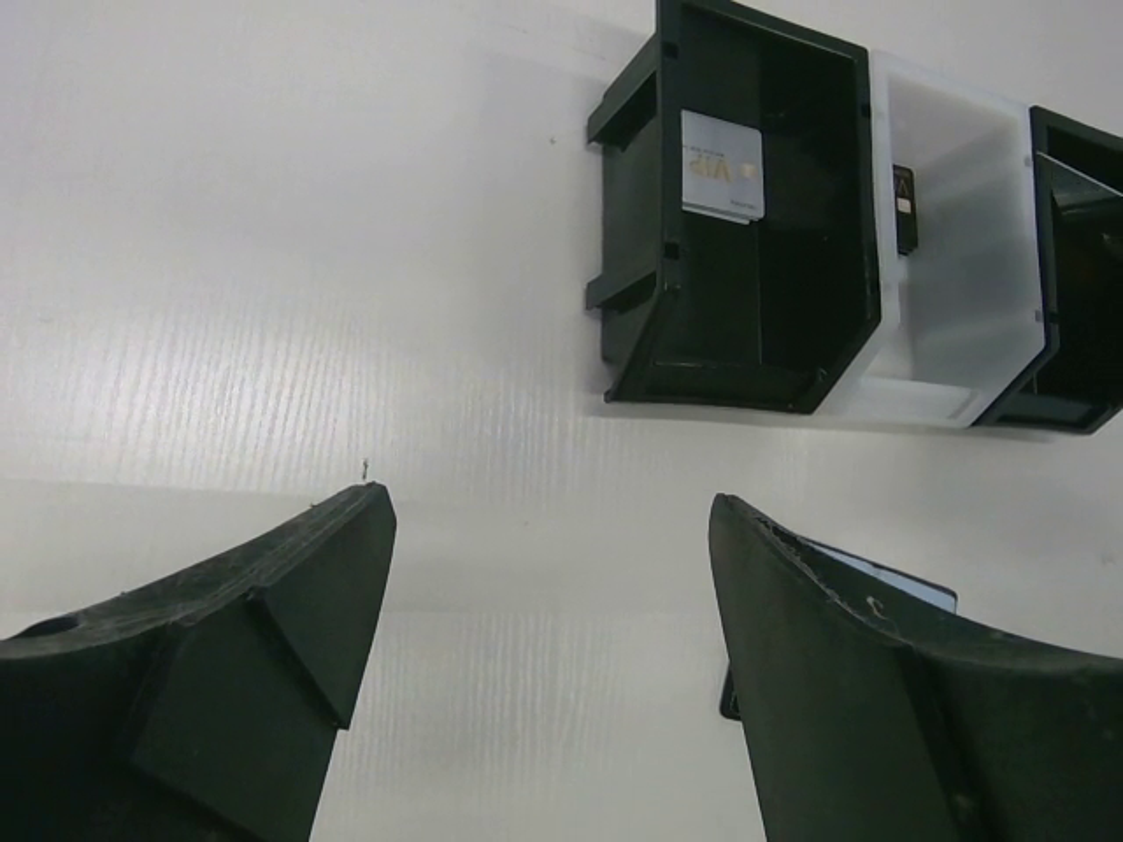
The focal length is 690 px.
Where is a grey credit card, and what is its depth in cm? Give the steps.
Location: (723, 153)
Endpoints: (723, 121), (723, 218)
Apparent size = 218 − 121 = 97 px
True size ≈ 5.7 cm
Depth = focal length × true size / apparent size = 690 × 5.7 / 97 = 40.5 cm
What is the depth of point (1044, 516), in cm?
47.2
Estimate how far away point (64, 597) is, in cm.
25.6
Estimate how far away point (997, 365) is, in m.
0.39
